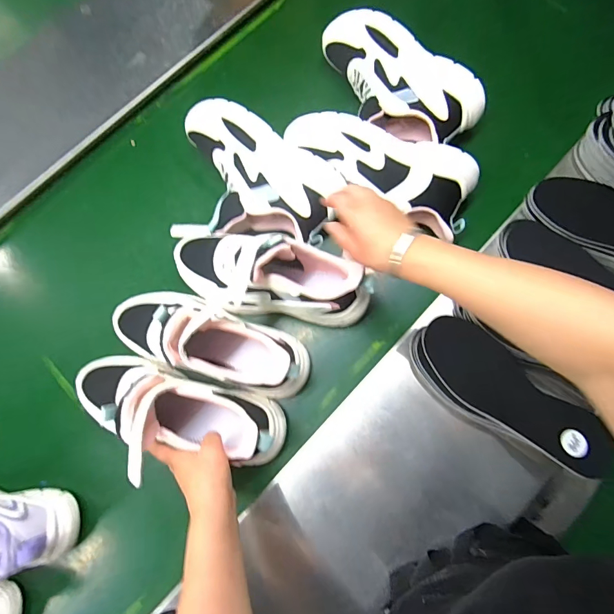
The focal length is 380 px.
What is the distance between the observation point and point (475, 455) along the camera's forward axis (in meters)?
0.464

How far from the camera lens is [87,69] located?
650 mm

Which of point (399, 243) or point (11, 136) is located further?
point (11, 136)

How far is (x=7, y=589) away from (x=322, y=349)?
485 mm

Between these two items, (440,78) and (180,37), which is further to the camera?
(180,37)

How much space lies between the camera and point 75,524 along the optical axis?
495mm

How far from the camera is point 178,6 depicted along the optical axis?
2.192 ft

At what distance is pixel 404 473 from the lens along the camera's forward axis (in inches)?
18.61

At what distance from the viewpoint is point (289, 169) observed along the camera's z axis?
1.692ft

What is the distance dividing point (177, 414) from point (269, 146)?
0.374m

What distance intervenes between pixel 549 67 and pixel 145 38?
0.710 m

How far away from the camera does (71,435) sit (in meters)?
0.559

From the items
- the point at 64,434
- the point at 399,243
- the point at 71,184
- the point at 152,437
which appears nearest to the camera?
the point at 399,243

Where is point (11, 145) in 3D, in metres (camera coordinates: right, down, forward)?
(-0.484, -0.265, 0.638)

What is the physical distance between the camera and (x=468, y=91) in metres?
0.527

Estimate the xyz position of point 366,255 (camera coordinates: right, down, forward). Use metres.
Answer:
(0.059, -0.051, 0.375)

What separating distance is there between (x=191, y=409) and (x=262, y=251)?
0.228 metres

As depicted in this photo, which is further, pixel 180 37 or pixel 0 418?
pixel 180 37

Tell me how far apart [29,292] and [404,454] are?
56.9cm

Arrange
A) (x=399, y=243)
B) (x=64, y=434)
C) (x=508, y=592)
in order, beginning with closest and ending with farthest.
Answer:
(x=508, y=592) < (x=399, y=243) < (x=64, y=434)

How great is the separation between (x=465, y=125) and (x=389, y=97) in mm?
120

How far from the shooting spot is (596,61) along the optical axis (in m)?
0.608

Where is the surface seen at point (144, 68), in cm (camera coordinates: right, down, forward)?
(-27.4, -40.4, 64.7)
